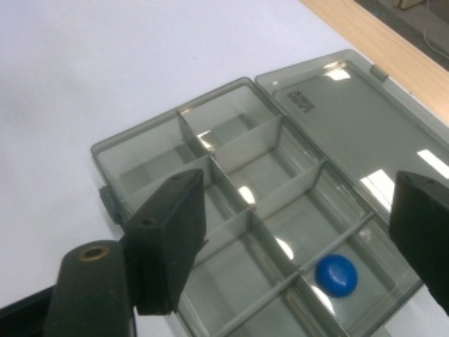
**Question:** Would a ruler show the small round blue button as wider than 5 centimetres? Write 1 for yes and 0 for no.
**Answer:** 0

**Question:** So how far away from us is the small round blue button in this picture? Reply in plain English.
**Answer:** The range from the camera to the small round blue button is 20.6 centimetres.

